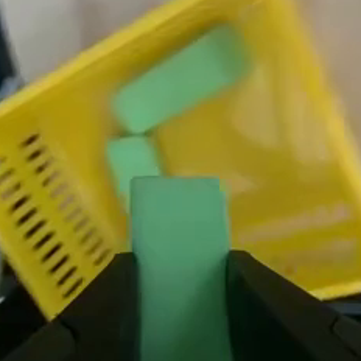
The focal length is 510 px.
<question>What is the distance between the camera and the light-green eraser block at (177, 291) (centimetres)? Tell me briefly.</question>
<answer>The depth is 9.6 cm.</answer>
<question>Guess how far pixel (105, 338) is from the lens. (in centimetres) Tell me briefly.</question>
<answer>The camera is 6.8 cm from pixel (105, 338).</answer>
<question>Compute the depth of pixel (238, 196) in camera coordinates. (in centimetres) Tell me briefly.</question>
<answer>It's 23.3 cm away.</answer>
<question>From where the camera stands, is pixel (170, 312) or pixel (332, 204) closer? Tell me briefly.</question>
<answer>Closer: pixel (170, 312)</answer>
<question>How much distance separates the camera from pixel (162, 130) (centimetres)? Tell me briefly.</question>
<answer>I'd estimate 23.3 cm.</answer>
